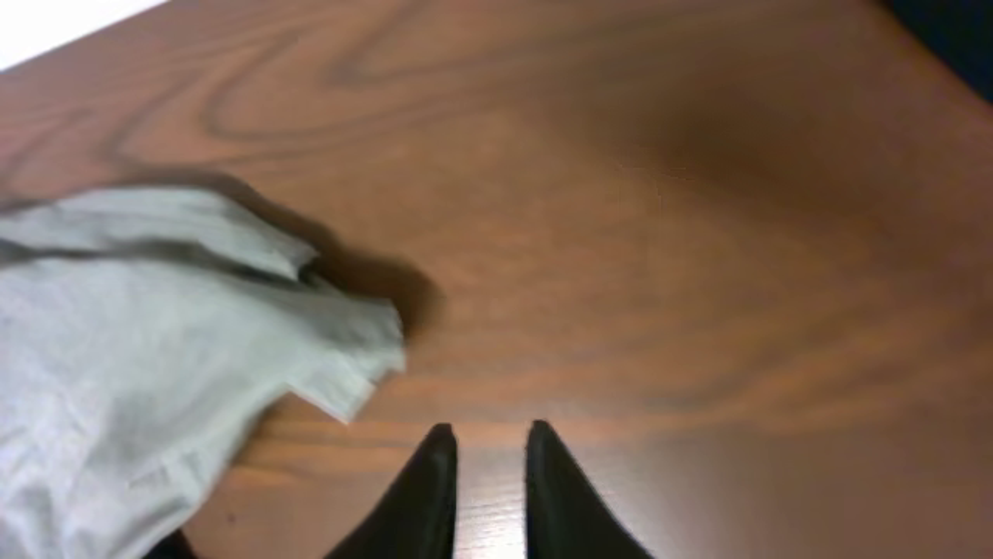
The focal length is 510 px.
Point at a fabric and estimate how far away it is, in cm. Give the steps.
Location: (166, 326)
Opposite edges: (201, 191), (201, 503)
Apparent size = 503 − 191 = 312 px
True size ≈ 19.9 cm
Depth = focal length × true size ÷ apparent size = 510 × 19.9 ÷ 312 = 32.5 cm
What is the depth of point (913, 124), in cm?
23.0
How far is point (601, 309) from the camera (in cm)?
26.0
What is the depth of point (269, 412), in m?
0.308
